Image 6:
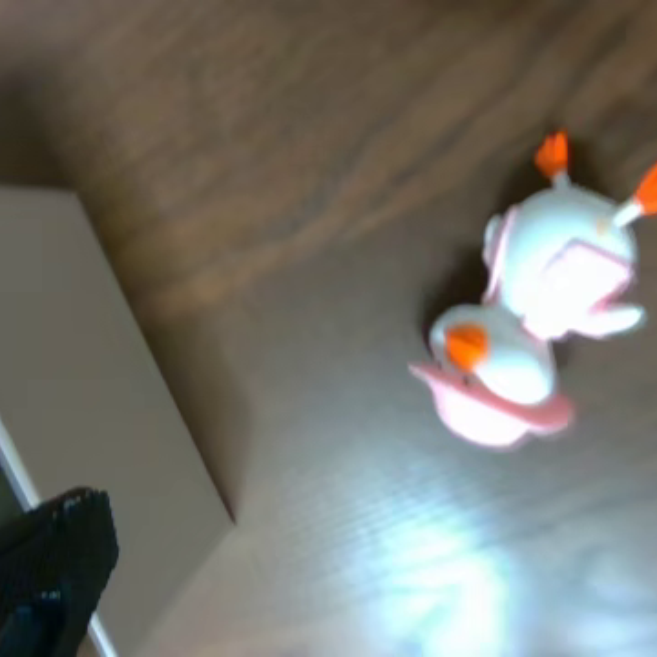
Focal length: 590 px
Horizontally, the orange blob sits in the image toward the right.
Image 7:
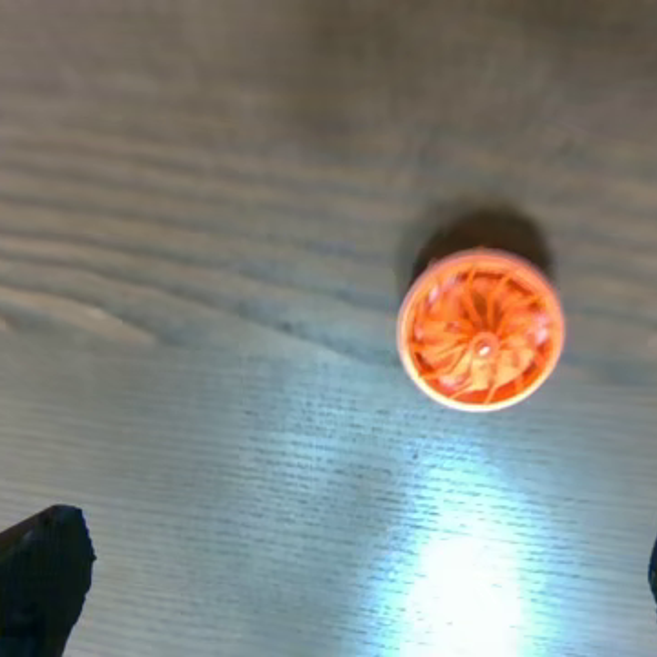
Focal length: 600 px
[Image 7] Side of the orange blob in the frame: right.
